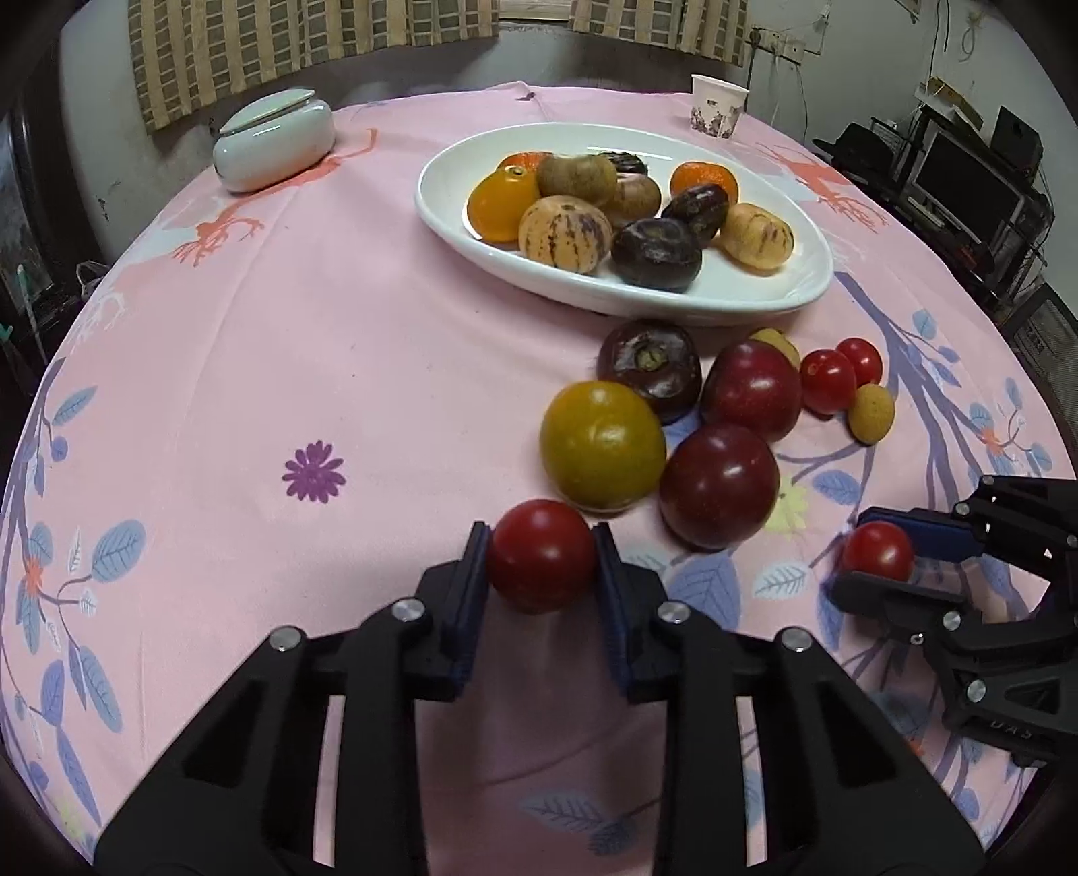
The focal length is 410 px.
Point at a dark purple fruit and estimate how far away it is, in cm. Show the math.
Position in the image: (651, 368)
Edge pixels: (611, 332), (700, 394)
Apparent size = √((700 - 611)² + (394 - 332)²) = 108 px
Physical size ≈ 4.1 cm
Depth = focal length × physical size / apparent size = 410 × 4.1 / 108 = 15.6 cm
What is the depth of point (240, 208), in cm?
26.4
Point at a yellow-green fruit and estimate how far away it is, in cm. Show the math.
Position in the image: (601, 443)
Edge pixels: (563, 389), (639, 501)
Apparent size = √((639 - 563)² + (501 - 389)²) = 135 px
Physical size ≈ 4.0 cm
Depth = focal length × physical size / apparent size = 410 × 4.0 / 135 = 12.1 cm
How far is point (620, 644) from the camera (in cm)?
7.4
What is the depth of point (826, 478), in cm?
14.3
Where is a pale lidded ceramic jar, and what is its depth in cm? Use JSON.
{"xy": [273, 142], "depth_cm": 25.9}
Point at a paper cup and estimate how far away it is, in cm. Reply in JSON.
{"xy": [718, 108], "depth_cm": 34.1}
